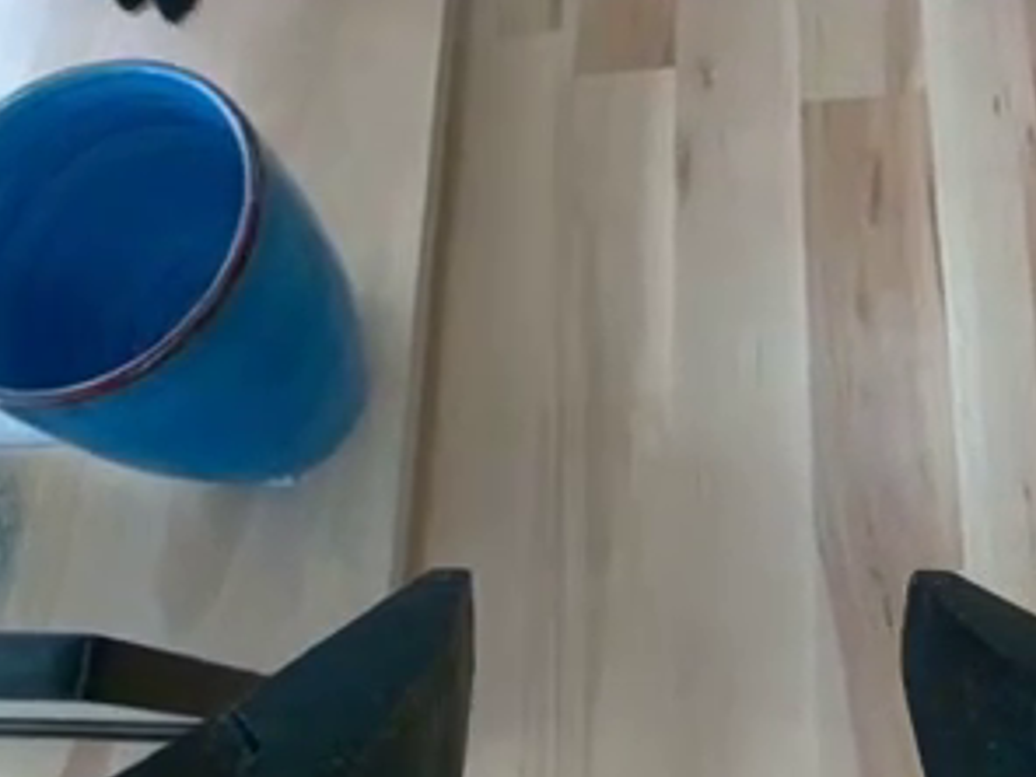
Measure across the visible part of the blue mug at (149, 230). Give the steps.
Physical size: about 9.1 cm
Opposite edges: (107, 455), (180, 70)
Size in pixels = sqrt((180 - 107)^2 + (455 - 70)^2) = 392 px
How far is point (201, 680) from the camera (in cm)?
20.6
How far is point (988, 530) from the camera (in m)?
0.338
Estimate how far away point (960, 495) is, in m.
0.343
